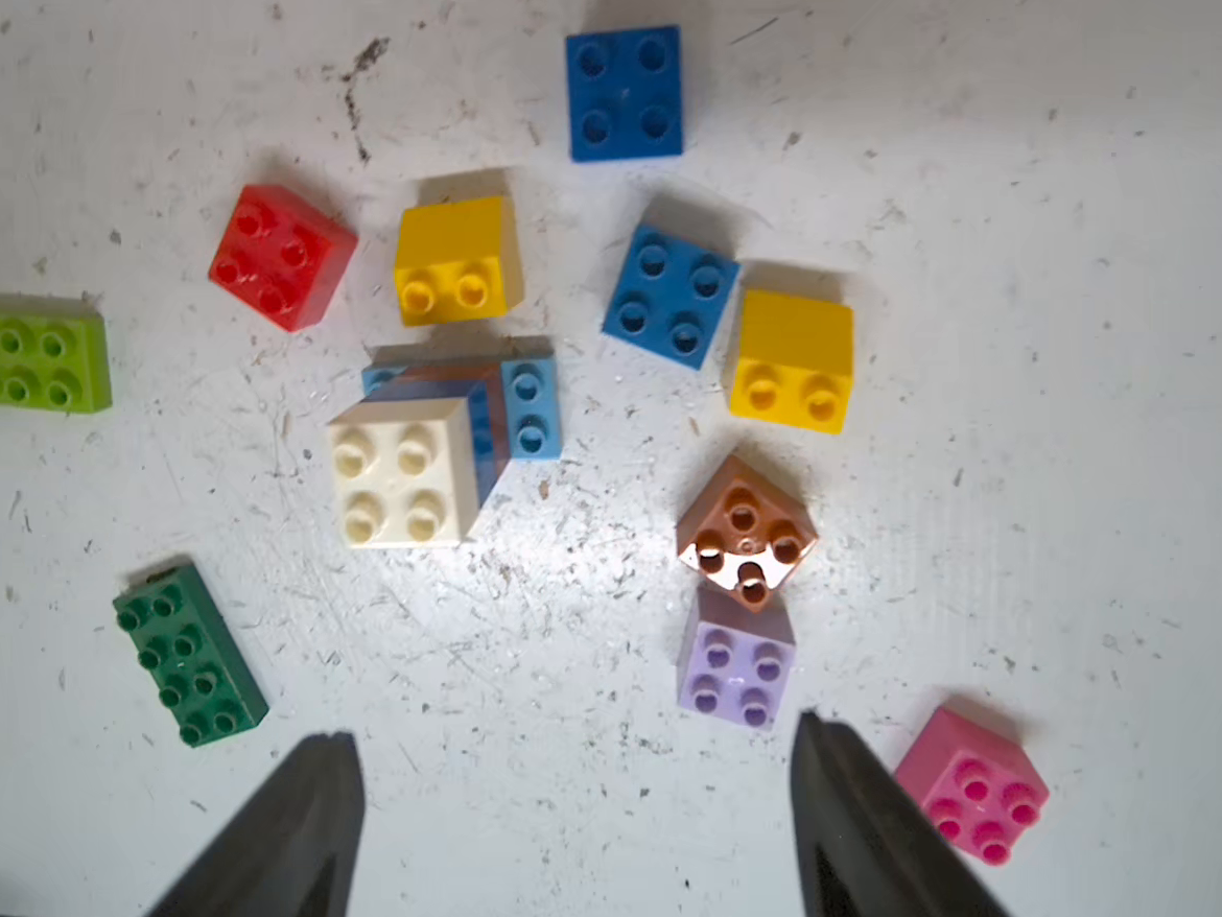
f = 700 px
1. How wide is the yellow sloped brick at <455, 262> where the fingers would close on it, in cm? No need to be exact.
3 cm or so.
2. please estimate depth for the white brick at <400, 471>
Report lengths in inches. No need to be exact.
That's 7 in.
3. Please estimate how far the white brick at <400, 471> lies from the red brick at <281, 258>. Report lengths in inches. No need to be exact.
About 3 in, straight-line.
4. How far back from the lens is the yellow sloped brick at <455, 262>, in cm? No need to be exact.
About 20 cm.
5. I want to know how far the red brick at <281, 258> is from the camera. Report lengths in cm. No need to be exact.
Somewhere near 21 cm.
